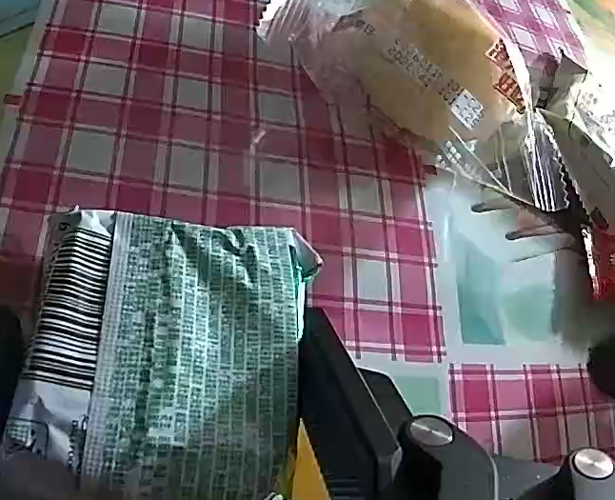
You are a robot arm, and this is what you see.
The spot at column 157, row 475 has a depth from the camera of 93 millimeters.
From the viewpoint of this photo, the spot at column 405, row 43 is 154 millimeters away.
From the lens, the spot at column 396, row 467 is about 83 millimeters away.
Relative to the camera, the spot at column 356, row 231 sits at a depth of 164 millimeters.
